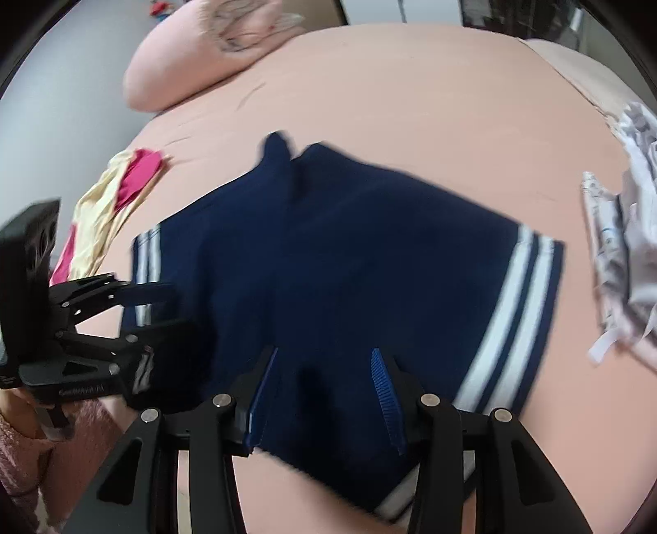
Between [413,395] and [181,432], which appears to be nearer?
[181,432]

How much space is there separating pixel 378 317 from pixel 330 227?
0.288 ft

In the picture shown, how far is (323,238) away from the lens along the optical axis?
0.211 metres

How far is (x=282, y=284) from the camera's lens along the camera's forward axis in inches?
8.01

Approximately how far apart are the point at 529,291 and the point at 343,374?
15.8 cm

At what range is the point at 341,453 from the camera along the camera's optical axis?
148mm

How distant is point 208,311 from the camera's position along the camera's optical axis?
0.696 ft

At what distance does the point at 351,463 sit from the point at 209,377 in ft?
0.440

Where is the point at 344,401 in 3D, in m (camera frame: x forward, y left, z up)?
(0.160, -0.011, -0.081)

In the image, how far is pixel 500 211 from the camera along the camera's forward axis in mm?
193

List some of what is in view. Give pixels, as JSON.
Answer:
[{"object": "rolled pink blanket", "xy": [214, 45]}]

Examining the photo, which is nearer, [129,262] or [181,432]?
[181,432]

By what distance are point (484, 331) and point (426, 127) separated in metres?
0.258

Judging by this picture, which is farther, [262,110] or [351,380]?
[262,110]

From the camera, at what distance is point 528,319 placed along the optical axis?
0.474 ft

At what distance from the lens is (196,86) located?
0.587 meters

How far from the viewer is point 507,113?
0.240 metres

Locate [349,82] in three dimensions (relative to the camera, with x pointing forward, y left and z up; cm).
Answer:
(36.0, -3.9, 37.3)
